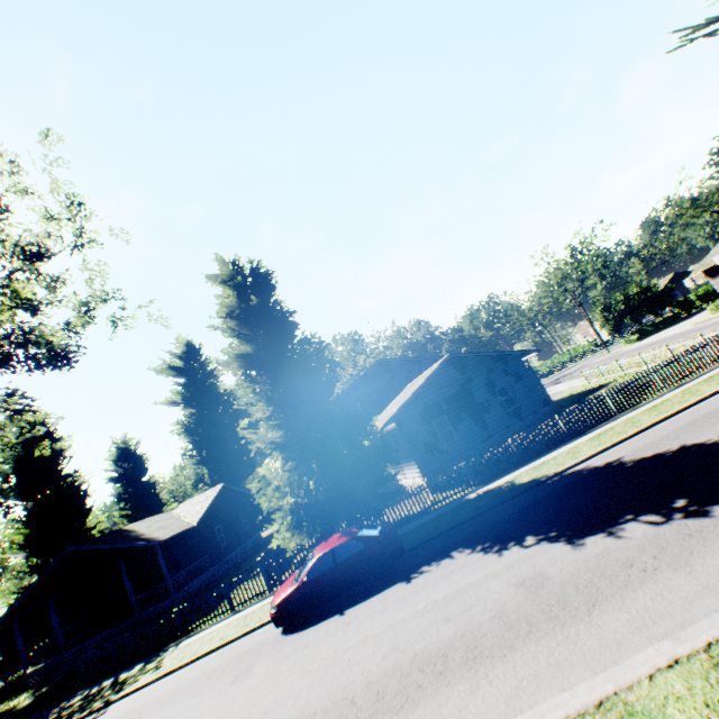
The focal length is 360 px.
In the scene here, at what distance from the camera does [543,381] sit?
6038 centimetres

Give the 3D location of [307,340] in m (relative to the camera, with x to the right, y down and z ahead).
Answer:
(-2.55, -0.90, 17.52)

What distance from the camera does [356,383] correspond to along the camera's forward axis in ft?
103

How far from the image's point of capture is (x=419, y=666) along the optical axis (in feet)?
22.1

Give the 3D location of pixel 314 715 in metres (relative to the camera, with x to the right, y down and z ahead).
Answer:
(-0.87, 6.80, 6.88)

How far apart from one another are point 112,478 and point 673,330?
6264 centimetres

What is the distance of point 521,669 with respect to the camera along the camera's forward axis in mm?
5555

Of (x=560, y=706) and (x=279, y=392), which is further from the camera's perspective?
(x=279, y=392)

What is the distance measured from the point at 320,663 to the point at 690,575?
7.79 meters

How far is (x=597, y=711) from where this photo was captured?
4.27 metres

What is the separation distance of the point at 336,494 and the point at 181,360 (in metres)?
32.8

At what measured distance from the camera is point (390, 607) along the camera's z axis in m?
9.57

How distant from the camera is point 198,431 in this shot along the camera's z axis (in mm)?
39250

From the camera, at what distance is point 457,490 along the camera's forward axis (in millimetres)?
16641

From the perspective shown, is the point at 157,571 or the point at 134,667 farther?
the point at 157,571

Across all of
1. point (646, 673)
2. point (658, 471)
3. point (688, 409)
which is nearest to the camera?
point (646, 673)

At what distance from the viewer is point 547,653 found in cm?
560

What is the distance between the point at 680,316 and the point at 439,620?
57817mm

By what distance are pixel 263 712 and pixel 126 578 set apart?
2037 centimetres

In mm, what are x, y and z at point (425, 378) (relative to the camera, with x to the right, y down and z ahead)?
(3985, 1124, 21797)

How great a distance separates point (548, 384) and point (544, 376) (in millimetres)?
23582

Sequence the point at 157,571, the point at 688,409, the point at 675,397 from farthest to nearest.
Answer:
the point at 157,571 > the point at 675,397 > the point at 688,409
